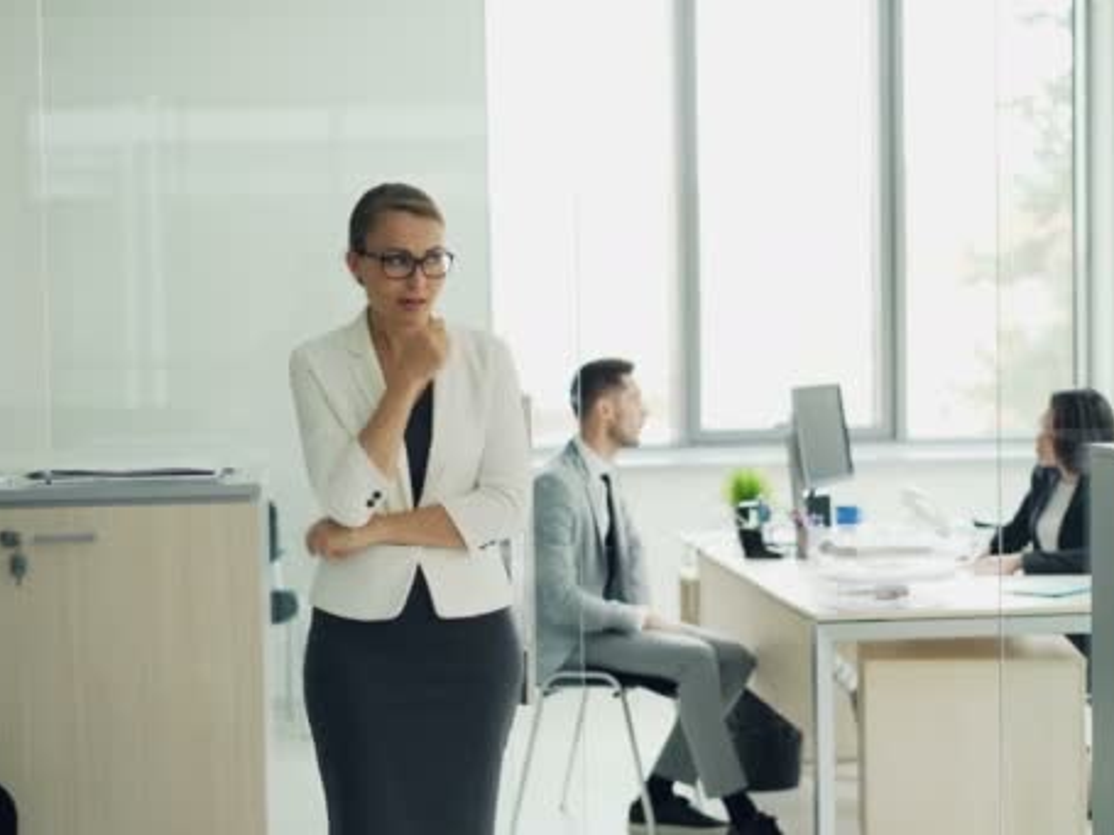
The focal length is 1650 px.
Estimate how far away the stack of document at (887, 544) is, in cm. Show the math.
Opposite edges: (819, 542), (939, 541)
True size: about 32.1 cm
Size in the image = sqrt((939 - 819)^2 + (542 - 541)^2) = 120 px
Distance from the camera = focal length * true size / size in the image = 1650 * 32.1 / 120 = 441.4 cm
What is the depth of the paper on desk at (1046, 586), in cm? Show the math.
Opposite edges: (1002, 587), (1090, 586)
True size: about 18.2 cm
Size in the image = sqrt((1090 - 1002)^2 + (587 - 586)^2) = 88 px
Distance from the camera = focal length * true size / size in the image = 1650 * 18.2 / 88 = 341.2 cm
